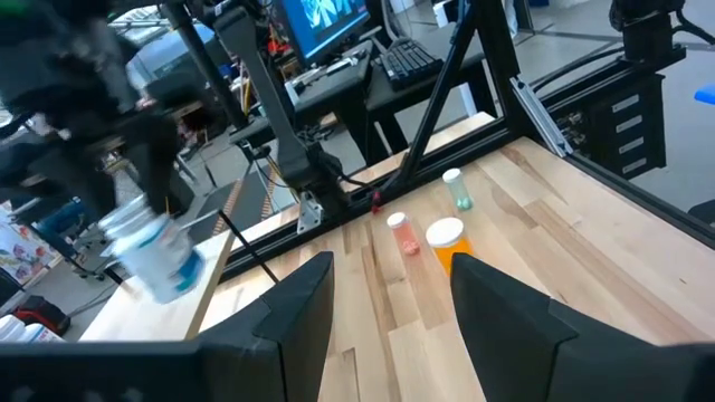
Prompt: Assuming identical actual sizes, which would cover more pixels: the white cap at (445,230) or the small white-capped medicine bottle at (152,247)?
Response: the small white-capped medicine bottle

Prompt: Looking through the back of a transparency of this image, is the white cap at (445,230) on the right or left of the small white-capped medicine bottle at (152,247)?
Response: left

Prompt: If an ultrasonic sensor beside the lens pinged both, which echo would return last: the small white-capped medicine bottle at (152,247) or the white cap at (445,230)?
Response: the white cap

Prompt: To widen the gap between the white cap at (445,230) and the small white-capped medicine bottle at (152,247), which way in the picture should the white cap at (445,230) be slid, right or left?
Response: right

